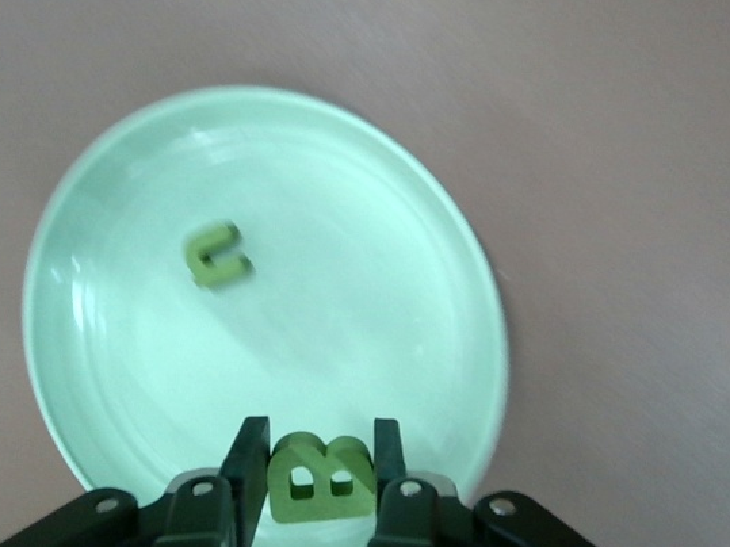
(1) depth from camera for the green C-shaped letter near (202,249)
A rough figure will do. Spell it out.
Solution: Twenty-two centimetres.
(2) depth from camera for the surface at (729,191)
A rough figure will do. Spell it out.
Solution: Nineteen centimetres.
(3) depth from camera for the green plate near (119,385)
A rough figure will do. Spell it out.
Solution: Twenty-four centimetres.
(4) depth from camera for the surface at (274,536)
A rough figure will do. Spell it out.
Solution: Twenty-three centimetres.
(5) depth from camera for the surface at (382,165)
A rough figure will do. Spell it out.
Solution: Nineteen centimetres.
(6) depth from camera for the surface at (299,393)
A rough figure will do. Spell it out.
Solution: Twenty-two centimetres.
(7) Say the depth of the surface at (301,276). A rough figure will do. Spell it out.
Solution: Twenty-two centimetres.
(8) Work out how far the surface at (98,408) is from the camera's viewpoint. A rough figure will do. Spell it out.
Solution: Twenty-four centimetres.
